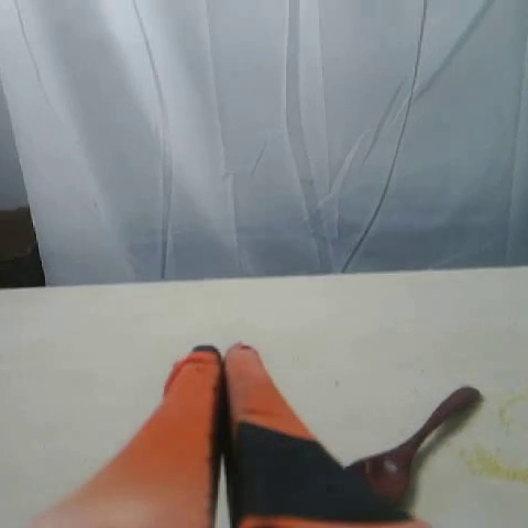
the spoon handle lateral offset from jaws: right by 19.9 cm
the dark reddish-brown wooden spoon horizontal offset from tool tip: right by 11.3 cm
TCP to the dark reddish-brown wooden spoon along tool axis: 19.5 cm
